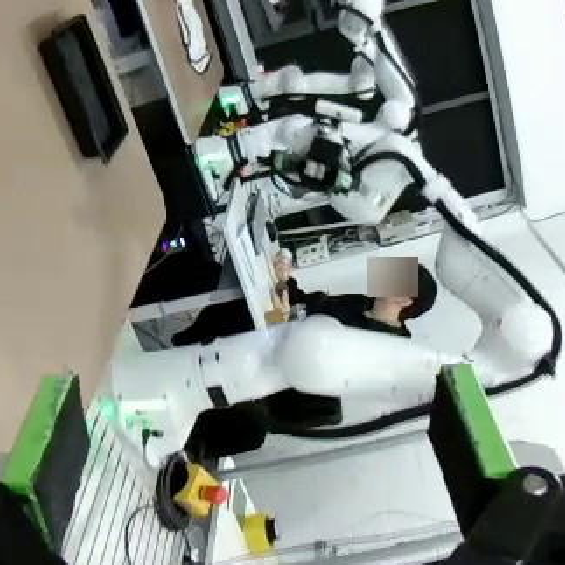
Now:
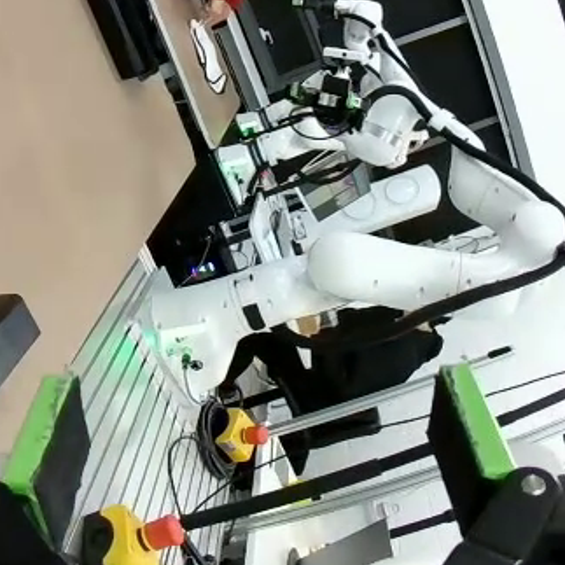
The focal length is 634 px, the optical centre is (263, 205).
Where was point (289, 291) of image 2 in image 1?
[256, 373]
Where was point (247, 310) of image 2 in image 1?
[211, 391]
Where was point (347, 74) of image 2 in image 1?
[339, 137]
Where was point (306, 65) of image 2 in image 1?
[299, 23]
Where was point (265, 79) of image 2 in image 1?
[255, 33]
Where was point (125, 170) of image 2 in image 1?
[82, 287]
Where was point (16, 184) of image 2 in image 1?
out of view
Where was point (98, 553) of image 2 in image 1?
out of view
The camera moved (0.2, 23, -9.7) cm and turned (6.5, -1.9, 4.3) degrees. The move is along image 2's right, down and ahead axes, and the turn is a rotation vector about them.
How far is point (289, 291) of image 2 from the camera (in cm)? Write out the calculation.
Match in image 1: (256, 373)
Lens distortion: small
Corrected for the turn = (256, 373) rotated by (-6.5, 1.9, -4.3) degrees = (293, 452)
Shift in y = 452 − 291 = 161 px
Pixels from centre = 452 − 205 = 247 px
Depth = (focal length × move down − pixels from centre × move ahead) ÷ shift = (634 × 23 − 247 × (-9.7)) ÷ 161 = (14582 − (-2395.9)) ÷ 161 = 16977.9 ÷ 161 = 105.5 cm
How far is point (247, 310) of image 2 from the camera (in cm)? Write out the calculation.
Match in image 1: (211, 391)
Lens distortion: small
Corrected for the turn = (211, 391) rotated by (-6.5, 1.9, -4.3) degrees = (248, 474)
Shift in y = 474 − 310 = 164 px
Pixels from centre = 474 − 205 = 269 px
Depth = (focal length × move down − pixels from centre × move ahead) ÷ shift = (634 × 23 − 269 × (-9.7)) ÷ 164 = (14582 − (-2609.3)) ÷ 164 = 17191.3 ÷ 164 = 104.8 cm
